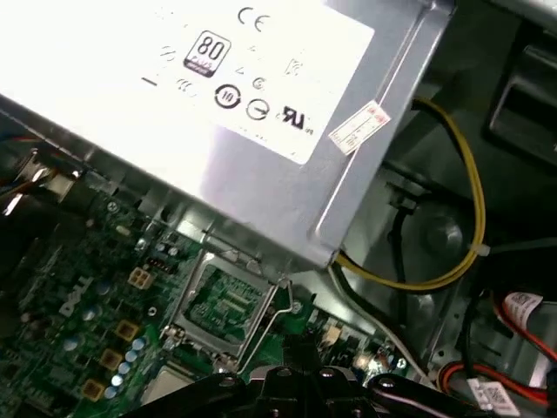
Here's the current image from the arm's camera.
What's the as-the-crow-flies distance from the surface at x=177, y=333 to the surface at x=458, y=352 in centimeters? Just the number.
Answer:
17.5
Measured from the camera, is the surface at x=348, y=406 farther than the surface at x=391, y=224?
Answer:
No
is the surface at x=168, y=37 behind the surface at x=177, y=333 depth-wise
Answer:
No
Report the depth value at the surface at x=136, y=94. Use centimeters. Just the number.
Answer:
8.5
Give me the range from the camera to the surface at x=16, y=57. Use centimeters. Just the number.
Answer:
8.5
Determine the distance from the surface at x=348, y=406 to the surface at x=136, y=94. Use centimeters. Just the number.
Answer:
9.5
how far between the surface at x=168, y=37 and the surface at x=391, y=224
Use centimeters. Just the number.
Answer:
19.0
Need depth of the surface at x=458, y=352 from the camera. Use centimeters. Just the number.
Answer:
21.7
